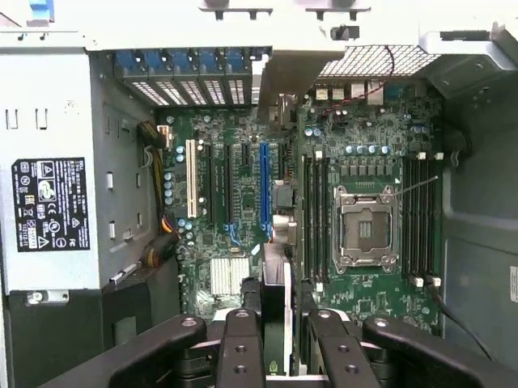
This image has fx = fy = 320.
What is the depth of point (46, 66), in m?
0.211
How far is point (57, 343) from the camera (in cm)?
22.1
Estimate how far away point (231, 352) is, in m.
0.082
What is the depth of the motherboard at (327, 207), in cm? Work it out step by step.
Real size: about 31.5 cm
Endpoints: (165, 210), (439, 206)
Size in the image = sqrt((439 - 165)^2 + (210 - 206)^2) = 274 px
Depth = focal length * real size / size in the image = 320 * 31.5 / 274 = 36.8 cm
